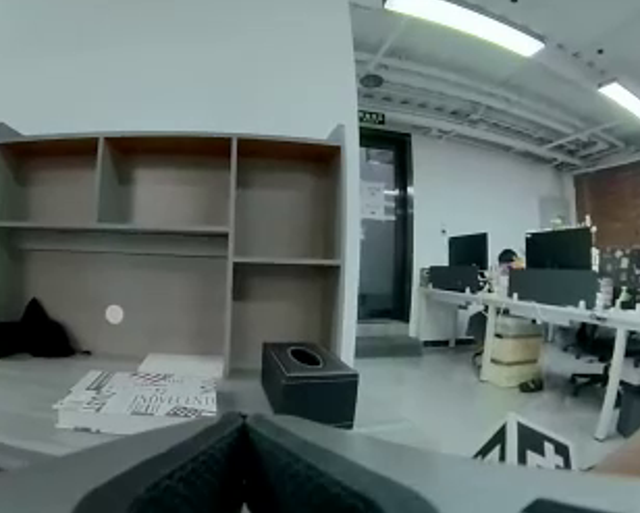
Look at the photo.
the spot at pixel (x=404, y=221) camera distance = 4.3 m
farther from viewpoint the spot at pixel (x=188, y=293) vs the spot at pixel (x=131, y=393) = The spot at pixel (x=188, y=293)
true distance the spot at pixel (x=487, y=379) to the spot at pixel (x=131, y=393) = 3.4 m
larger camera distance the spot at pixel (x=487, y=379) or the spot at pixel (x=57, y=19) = The spot at pixel (x=487, y=379)
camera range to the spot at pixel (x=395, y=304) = 4.3 m
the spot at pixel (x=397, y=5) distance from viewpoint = 1.6 m
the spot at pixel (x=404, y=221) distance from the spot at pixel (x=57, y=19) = 4.2 m
